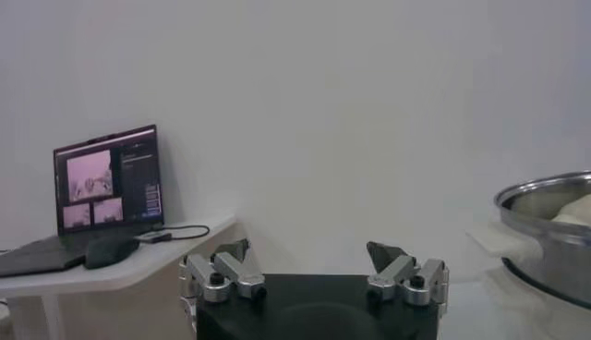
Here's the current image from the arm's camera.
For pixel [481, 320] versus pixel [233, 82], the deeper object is pixel [233, 82].
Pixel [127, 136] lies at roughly 790 mm from the camera.
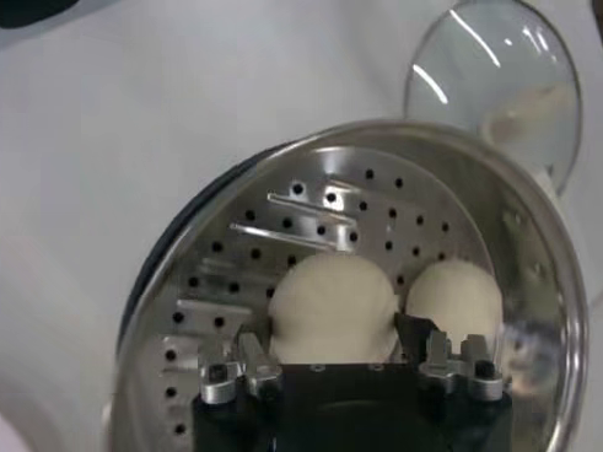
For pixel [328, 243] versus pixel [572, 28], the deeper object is pixel [572, 28].
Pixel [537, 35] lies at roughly 525 mm from the camera.
